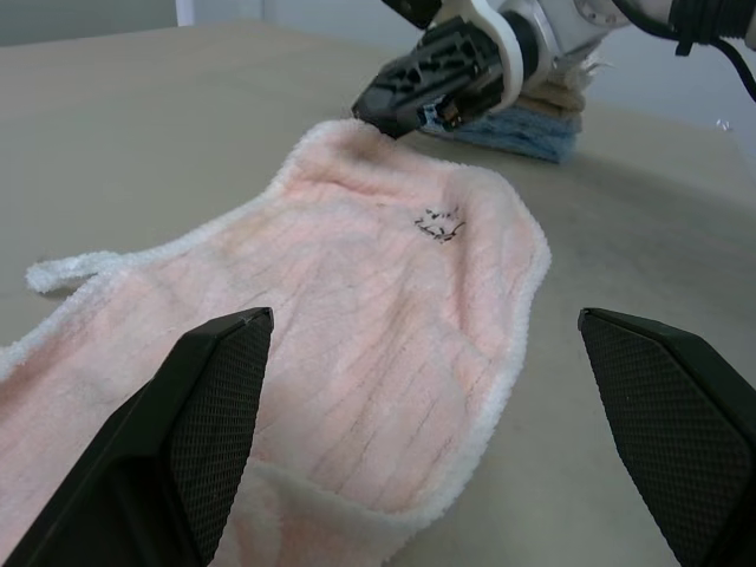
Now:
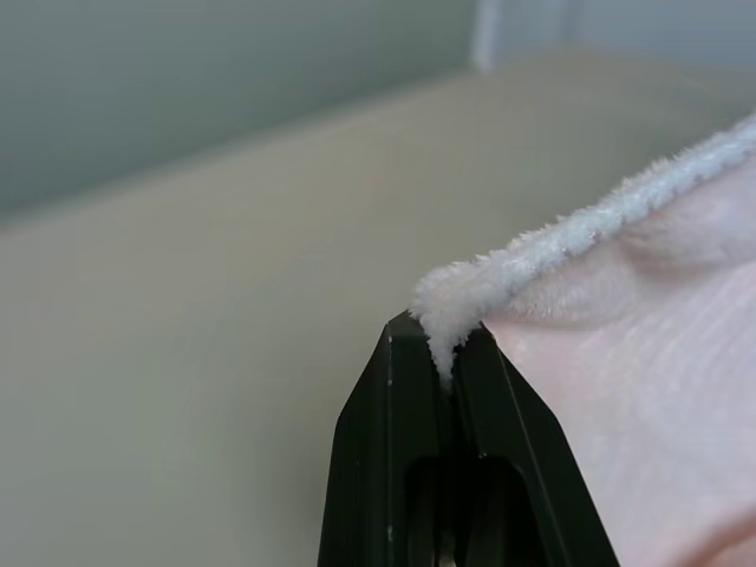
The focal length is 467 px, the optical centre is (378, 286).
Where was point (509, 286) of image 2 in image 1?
moved
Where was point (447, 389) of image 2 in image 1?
on the gripper
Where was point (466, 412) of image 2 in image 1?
on the gripper
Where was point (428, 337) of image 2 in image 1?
on the gripper
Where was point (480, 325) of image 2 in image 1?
on the gripper
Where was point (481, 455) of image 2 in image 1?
on the gripper
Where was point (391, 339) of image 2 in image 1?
on the gripper
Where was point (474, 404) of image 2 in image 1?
on the gripper
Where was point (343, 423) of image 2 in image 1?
on the gripper
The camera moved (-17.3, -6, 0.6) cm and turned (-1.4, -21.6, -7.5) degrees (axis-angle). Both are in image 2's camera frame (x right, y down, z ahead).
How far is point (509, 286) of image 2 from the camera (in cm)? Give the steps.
In image 1: it moved, so can't triangulate
Depth: about 8.3 cm
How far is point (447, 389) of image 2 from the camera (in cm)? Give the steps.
In image 1: it moves with the camera, so can't triangulate
Depth: about 7.0 cm
